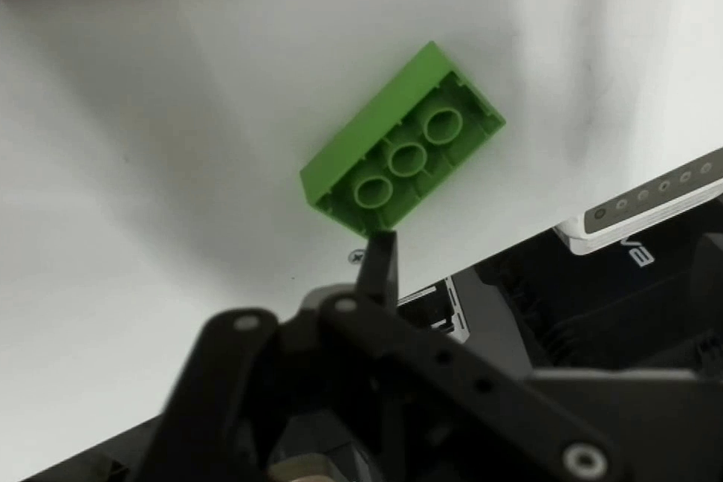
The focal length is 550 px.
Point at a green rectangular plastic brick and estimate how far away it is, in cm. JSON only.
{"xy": [429, 120], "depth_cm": 17.7}
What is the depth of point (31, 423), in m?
0.226
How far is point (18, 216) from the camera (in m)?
0.171
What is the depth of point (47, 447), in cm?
23.8
